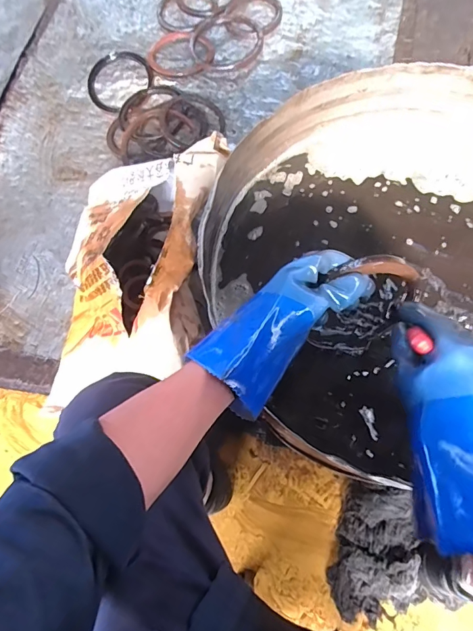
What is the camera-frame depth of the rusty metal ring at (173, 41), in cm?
105.4
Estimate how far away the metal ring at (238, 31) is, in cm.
105.5
